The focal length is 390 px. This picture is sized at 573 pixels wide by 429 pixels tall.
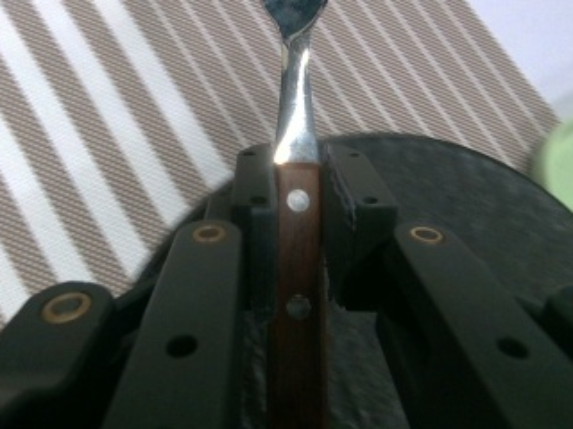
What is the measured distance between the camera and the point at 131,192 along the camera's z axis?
15.3 centimetres

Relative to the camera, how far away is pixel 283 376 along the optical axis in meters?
0.093

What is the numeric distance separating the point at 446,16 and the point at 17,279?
0.227 metres

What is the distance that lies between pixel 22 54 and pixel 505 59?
0.739 ft

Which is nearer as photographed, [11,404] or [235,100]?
[11,404]

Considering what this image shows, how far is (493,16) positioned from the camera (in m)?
0.203

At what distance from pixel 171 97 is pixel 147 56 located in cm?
2.2

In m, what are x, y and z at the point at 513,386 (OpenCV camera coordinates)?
(0.028, 0.022, 0.049)

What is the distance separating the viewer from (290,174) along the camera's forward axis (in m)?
0.104

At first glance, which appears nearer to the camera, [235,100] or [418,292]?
[418,292]

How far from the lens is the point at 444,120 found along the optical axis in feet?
0.607

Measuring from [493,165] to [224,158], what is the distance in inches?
4.30

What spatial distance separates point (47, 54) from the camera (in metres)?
0.159

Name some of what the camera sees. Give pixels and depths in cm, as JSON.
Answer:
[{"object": "utensil", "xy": [294, 152], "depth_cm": 10.6}]

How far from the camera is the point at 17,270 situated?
0.457ft

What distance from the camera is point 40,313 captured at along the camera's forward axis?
59 millimetres

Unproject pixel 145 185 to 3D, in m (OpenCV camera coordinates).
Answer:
(-0.057, -0.012, 0.154)

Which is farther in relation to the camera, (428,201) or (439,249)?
(428,201)
